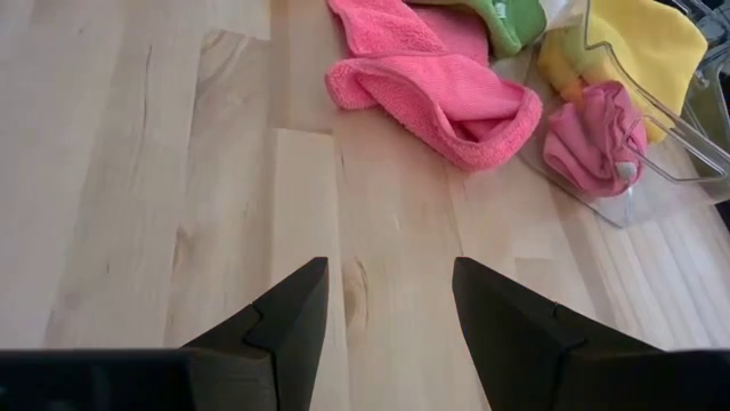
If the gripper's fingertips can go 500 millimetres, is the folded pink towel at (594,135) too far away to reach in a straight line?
No.
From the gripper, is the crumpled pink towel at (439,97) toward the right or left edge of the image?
right
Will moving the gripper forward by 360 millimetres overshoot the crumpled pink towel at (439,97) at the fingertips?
Yes.
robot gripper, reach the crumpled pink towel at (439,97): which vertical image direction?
up
